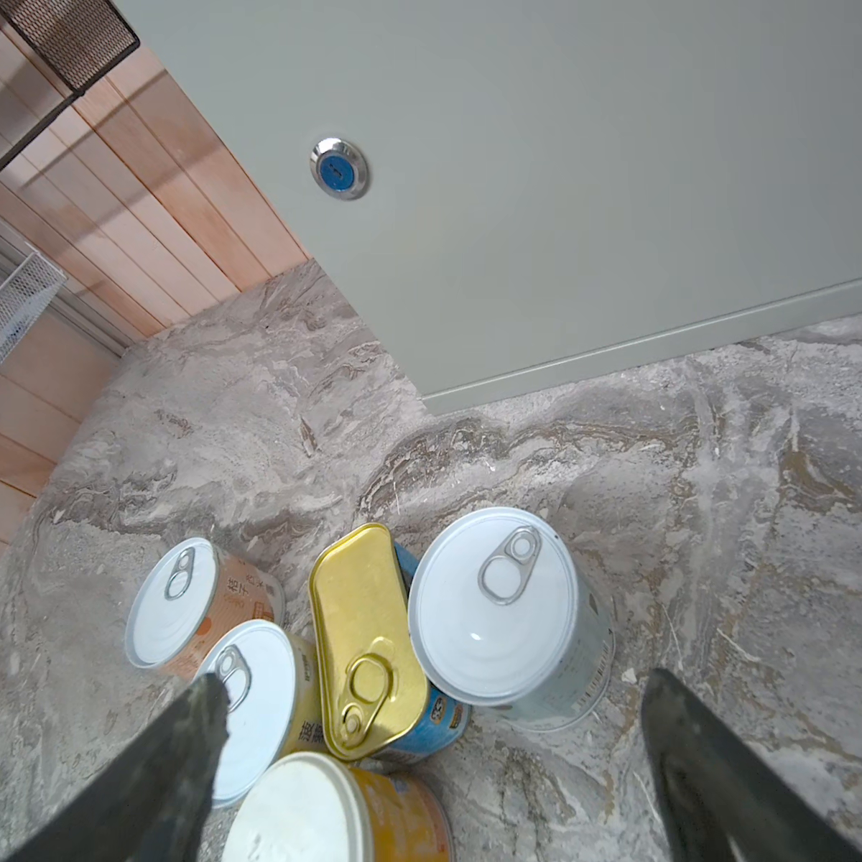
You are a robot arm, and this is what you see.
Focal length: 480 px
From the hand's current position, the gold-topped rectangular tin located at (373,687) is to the left.
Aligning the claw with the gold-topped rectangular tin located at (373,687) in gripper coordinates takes 23 millimetres to the left and 108 millimetres down.
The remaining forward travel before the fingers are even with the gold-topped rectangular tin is 81 millimetres.
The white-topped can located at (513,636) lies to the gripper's right.
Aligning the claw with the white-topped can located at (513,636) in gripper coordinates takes 34 millimetres to the right and 64 millimetres down.
